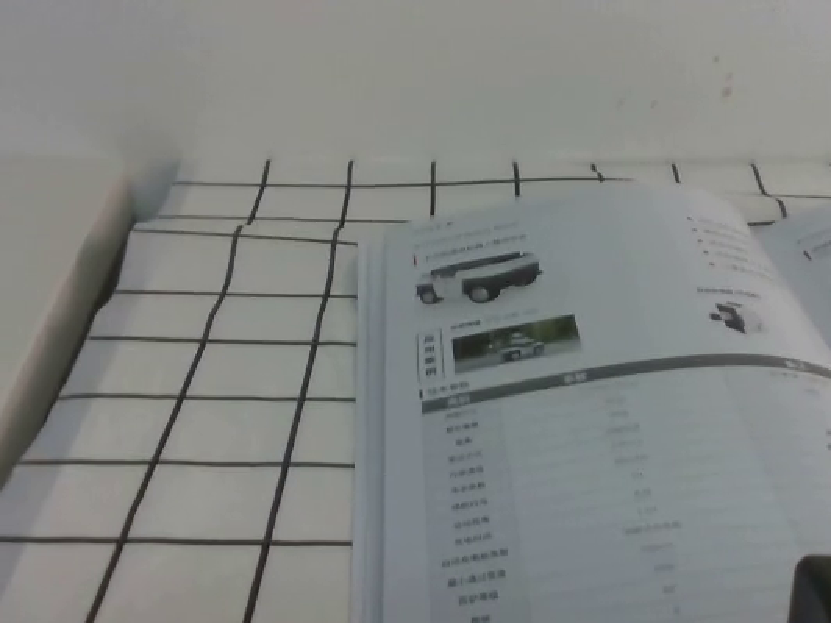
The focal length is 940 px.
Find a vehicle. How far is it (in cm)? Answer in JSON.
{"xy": [480, 280], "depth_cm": 43.1}
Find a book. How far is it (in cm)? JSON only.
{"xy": [633, 398], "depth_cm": 35.0}
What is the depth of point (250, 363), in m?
0.404
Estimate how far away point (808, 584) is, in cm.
10.7
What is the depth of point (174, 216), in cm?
49.8
